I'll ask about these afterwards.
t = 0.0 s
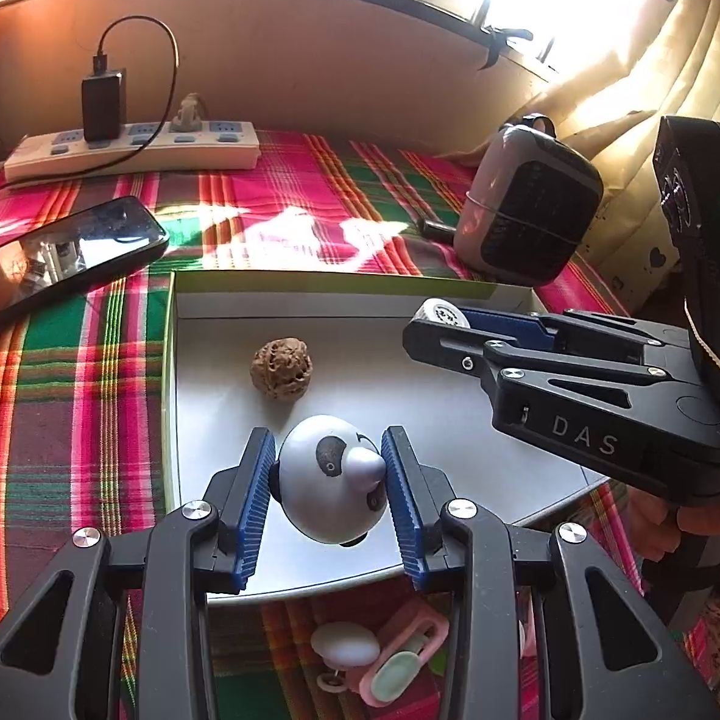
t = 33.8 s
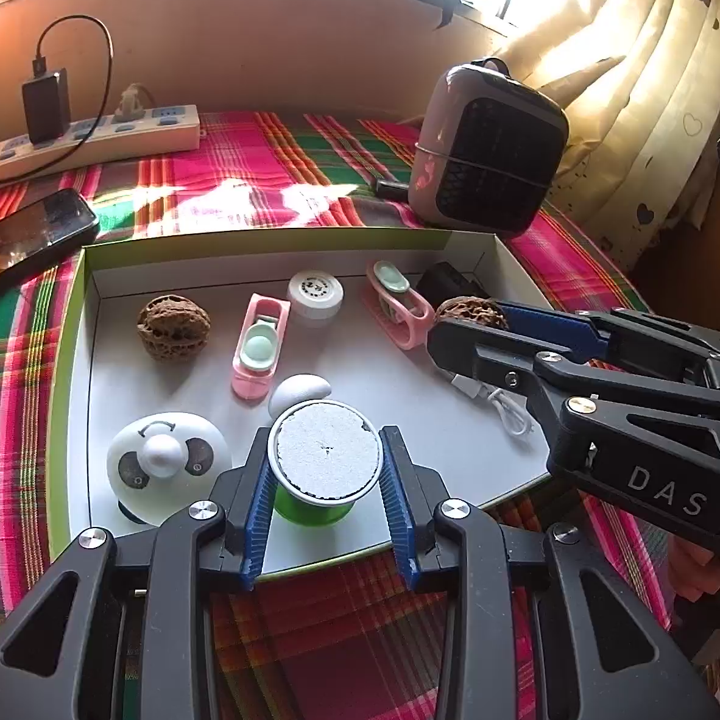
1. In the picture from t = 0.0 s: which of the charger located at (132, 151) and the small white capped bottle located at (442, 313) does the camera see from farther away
The charger.
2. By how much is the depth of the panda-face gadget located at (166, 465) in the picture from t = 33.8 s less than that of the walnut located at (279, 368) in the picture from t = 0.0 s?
0.053 metres.
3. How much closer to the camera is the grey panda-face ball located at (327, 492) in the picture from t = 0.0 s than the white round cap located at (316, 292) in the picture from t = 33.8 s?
0.071 metres.
